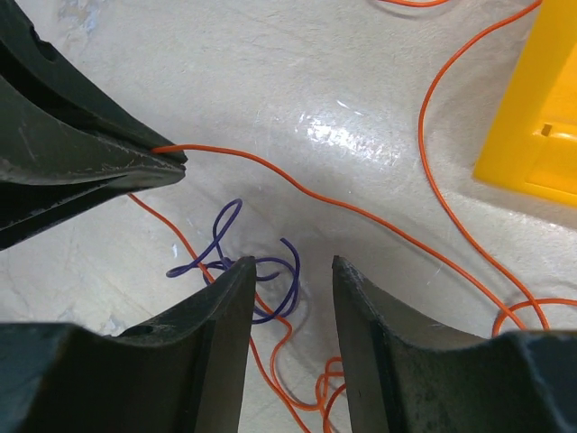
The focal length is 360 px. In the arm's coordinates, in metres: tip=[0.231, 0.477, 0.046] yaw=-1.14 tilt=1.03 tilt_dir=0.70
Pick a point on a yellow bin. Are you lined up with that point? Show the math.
Yellow bin: pixel (527, 157)
Where the gripper would land if lowered straight down: (315, 263)
Gap right in the image ≈ 0.084 m
Gap up in the image ≈ 0.033 m
Image right, in the arm's axes = (cos(yaw), sin(yaw)) = (cos(-1.14), sin(-1.14)) = (0.418, -0.909)
Image up, in the arm's axes = (-sin(yaw), cos(yaw)) = (0.909, 0.418)
Move = gap right × image right + gap up × image up = 0.084 × (0.418, -0.909) + 0.033 × (0.909, 0.418) = (0.065, -0.063) m
Goal = tip + move = (0.231, 0.477) + (0.065, -0.063) = (0.296, 0.414) m
Distance to move = √(0.065² + (-0.063)²) = 0.091 m
Lined up (within 0.02 m)? 0.091 ≥ 0.02, so no
